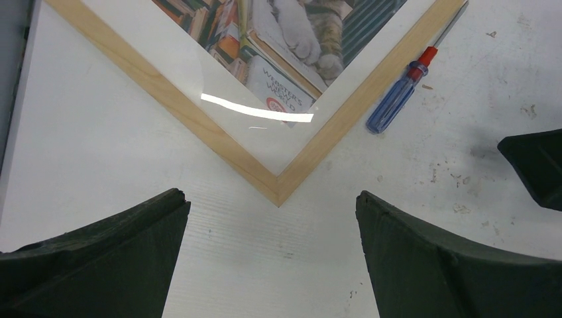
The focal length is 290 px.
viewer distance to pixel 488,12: 30.4 cm
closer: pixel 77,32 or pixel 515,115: pixel 77,32
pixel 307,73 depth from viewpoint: 28.6 cm
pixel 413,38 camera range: 28.6 cm
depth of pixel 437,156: 31.1 cm
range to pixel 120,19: 27.0 cm
